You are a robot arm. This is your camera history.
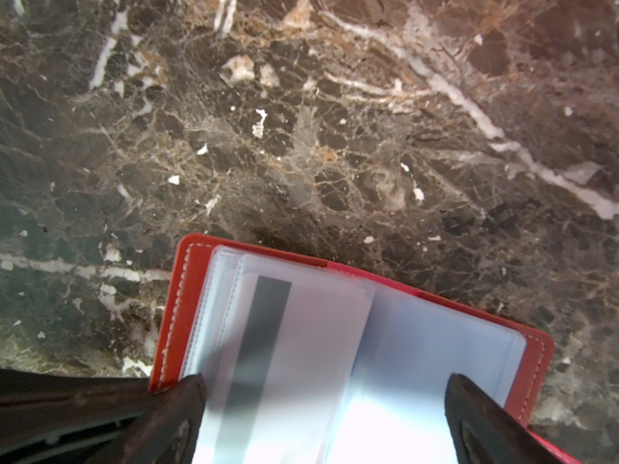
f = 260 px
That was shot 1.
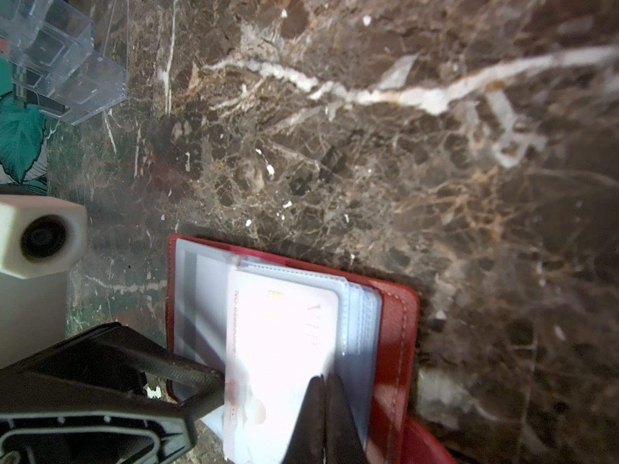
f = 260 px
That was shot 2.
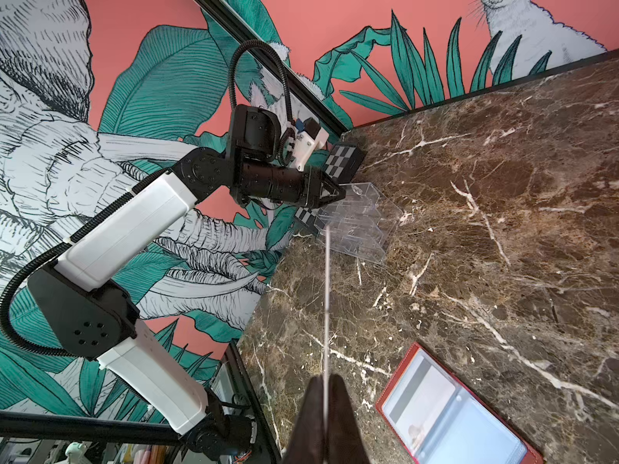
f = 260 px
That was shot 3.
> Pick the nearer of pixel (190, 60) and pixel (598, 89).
pixel (598, 89)
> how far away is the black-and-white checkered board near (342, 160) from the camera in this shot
68.0 centimetres
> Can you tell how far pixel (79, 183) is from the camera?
60.9 centimetres
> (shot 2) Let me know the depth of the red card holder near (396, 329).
8.2 centimetres
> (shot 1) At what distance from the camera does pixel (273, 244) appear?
12.7 centimetres
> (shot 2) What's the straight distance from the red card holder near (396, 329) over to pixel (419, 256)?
2.3 centimetres
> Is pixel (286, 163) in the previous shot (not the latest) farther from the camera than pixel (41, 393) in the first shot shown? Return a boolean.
true
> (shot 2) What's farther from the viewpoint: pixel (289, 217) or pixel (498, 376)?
pixel (289, 217)
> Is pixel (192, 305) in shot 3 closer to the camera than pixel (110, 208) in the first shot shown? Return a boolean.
false
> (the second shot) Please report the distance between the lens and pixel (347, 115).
10.0 centimetres
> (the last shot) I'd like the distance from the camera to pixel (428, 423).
29.5 centimetres
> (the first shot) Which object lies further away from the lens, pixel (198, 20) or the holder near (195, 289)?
pixel (198, 20)
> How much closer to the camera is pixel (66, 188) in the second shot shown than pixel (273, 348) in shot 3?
22.7 centimetres
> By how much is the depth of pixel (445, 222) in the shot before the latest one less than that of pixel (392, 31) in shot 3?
41.6 centimetres
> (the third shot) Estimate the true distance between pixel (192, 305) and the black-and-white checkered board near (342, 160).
56.5 centimetres
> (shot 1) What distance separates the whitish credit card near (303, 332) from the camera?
10.3 centimetres
